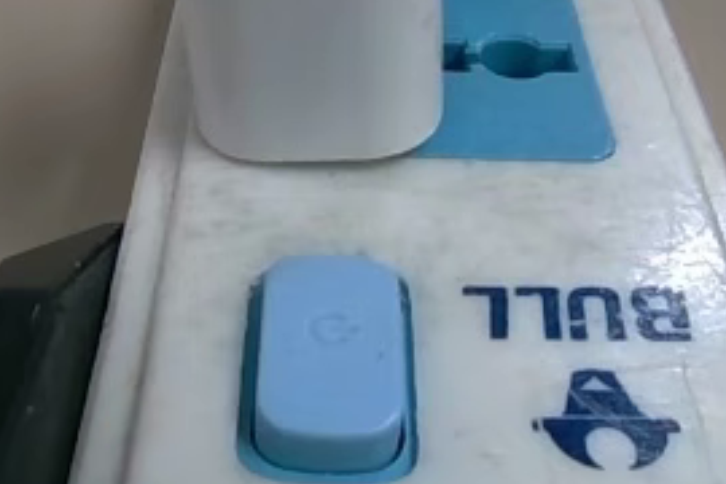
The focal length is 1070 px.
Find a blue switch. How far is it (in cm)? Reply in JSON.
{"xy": [326, 369], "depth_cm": 7.4}
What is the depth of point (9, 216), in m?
0.135
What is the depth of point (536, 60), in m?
0.109
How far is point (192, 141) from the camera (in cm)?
9.8
